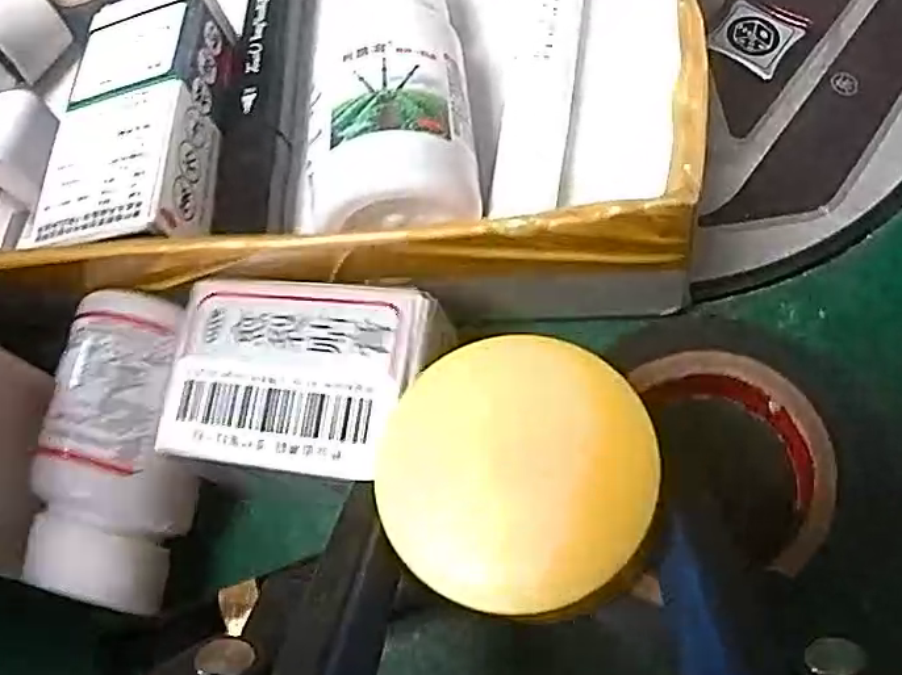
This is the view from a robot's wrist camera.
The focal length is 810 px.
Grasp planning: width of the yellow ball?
Somewhere near 0.038 meters.
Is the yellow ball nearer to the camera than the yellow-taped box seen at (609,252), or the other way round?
That's the yellow ball.
